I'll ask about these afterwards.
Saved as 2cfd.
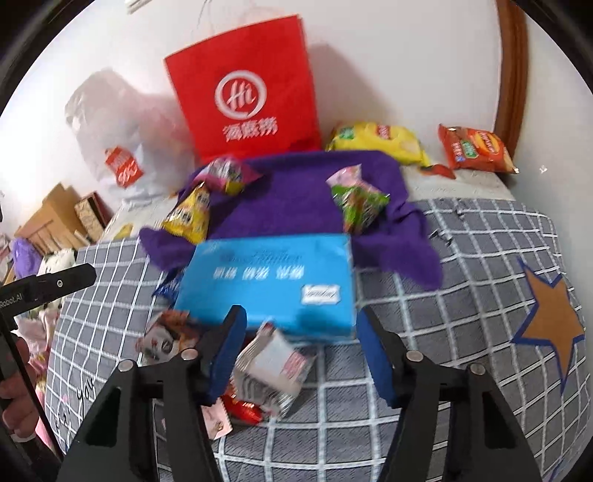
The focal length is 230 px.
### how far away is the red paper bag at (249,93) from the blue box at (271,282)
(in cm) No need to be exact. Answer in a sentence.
It comes to 30 centimetres.

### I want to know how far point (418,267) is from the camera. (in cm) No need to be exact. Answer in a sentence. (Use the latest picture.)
I'd estimate 21 centimetres.

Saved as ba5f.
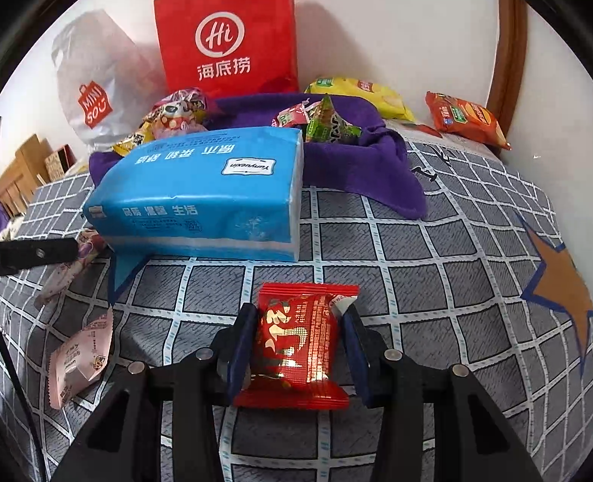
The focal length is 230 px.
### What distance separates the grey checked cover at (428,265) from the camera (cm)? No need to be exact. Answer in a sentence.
It's about 14 centimetres away.

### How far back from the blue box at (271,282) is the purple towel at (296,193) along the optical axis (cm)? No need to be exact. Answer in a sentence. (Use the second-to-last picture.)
It's 16 centimetres deeper.

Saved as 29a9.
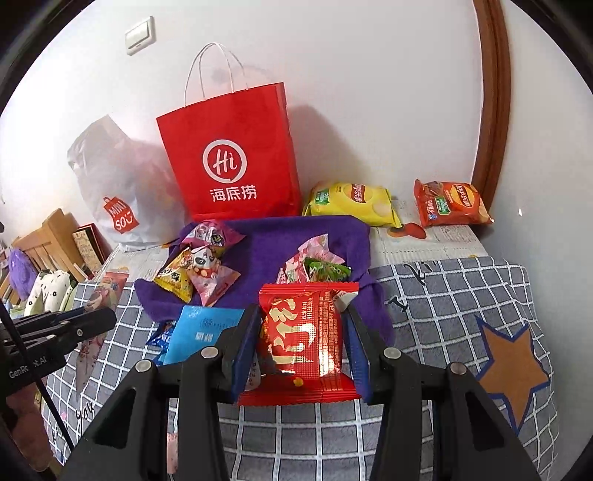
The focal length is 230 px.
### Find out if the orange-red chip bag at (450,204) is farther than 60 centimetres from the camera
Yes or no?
No.

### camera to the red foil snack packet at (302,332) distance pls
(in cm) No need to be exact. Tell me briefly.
9 centimetres from the camera.

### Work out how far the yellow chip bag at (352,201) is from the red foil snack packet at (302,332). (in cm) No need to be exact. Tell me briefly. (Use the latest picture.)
About 37 centimetres apart.

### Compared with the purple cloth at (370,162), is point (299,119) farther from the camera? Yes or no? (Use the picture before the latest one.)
Yes.

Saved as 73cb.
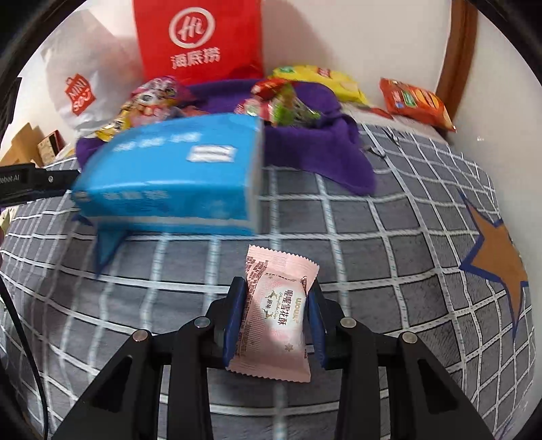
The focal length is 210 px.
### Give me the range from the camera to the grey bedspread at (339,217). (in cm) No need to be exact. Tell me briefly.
Roughly 16 centimetres from the viewpoint.

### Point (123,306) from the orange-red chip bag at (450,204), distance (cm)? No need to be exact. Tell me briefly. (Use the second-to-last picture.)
roughly 69 centimetres

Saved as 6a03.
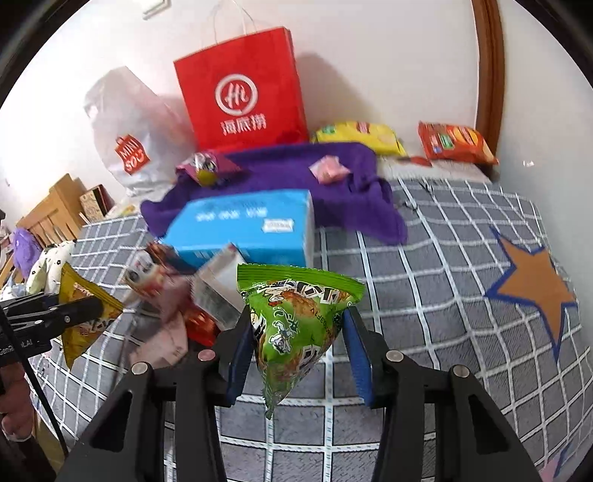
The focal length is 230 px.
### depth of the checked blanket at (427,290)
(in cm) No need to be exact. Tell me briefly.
Estimated at 19 centimetres.

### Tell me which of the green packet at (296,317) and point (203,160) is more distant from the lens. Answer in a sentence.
It would be point (203,160).

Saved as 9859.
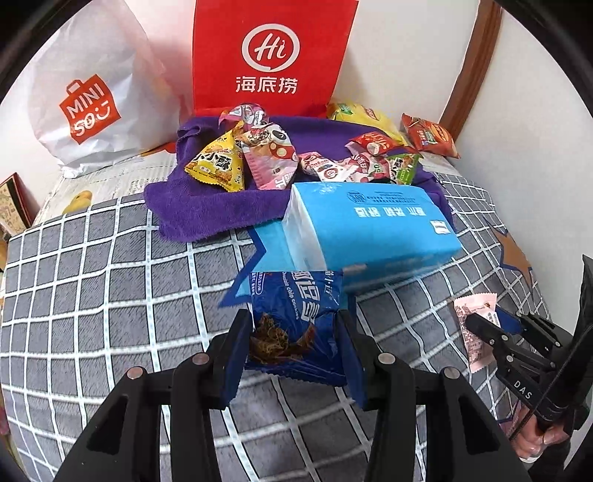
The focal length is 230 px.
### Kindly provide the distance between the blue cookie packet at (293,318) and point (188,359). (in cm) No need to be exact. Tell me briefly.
6 centimetres or so.

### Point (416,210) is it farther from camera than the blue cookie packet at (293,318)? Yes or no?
Yes.

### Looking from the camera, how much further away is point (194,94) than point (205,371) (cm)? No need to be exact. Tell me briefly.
Estimated 19 centimetres.

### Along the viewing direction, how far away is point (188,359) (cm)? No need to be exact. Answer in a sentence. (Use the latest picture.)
Its depth is about 7 centimetres.

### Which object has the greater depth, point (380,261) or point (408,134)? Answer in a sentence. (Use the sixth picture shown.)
The more distant is point (408,134).

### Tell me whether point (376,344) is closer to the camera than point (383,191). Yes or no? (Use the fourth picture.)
Yes.

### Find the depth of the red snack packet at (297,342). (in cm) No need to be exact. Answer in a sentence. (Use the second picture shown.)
It's about 9 centimetres away.

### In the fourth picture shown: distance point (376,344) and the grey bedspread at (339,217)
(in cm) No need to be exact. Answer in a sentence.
It's about 11 centimetres.

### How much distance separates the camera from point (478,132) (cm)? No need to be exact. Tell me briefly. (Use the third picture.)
37 centimetres, roughly.

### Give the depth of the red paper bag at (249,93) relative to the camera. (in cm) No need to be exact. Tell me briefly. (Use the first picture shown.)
Somewhere near 29 centimetres.

